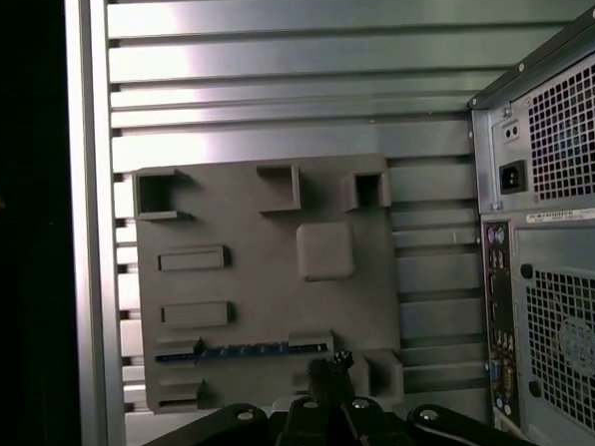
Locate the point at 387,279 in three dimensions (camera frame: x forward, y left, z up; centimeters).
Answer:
(33.9, -7.8, -4.9)

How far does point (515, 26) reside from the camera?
0.352 metres

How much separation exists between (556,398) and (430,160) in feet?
0.662

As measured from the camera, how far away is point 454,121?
0.349m

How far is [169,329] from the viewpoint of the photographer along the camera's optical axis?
33.4 centimetres

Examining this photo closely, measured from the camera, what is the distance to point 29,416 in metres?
1.128

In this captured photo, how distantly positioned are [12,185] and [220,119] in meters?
1.101

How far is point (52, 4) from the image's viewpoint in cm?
115.0

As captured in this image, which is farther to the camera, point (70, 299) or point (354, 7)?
point (70, 299)

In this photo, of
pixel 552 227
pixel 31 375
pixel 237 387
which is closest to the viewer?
pixel 552 227

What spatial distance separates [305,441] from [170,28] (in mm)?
360

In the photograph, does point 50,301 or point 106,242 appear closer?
point 106,242

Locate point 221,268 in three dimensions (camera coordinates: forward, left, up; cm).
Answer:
(33.5, 6.4, -3.9)

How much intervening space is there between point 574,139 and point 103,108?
1.182ft

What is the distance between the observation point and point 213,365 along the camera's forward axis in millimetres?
334

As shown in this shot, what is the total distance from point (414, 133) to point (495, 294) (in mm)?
152

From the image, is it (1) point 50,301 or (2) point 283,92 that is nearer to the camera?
(2) point 283,92

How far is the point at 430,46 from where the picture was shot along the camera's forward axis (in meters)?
0.350

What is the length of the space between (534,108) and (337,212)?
164 millimetres

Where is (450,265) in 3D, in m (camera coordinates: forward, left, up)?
(0.345, -0.135, -0.038)

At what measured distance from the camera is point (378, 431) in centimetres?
9.8

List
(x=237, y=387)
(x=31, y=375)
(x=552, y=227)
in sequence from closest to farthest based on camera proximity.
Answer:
(x=552, y=227)
(x=237, y=387)
(x=31, y=375)

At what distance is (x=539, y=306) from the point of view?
25.9cm
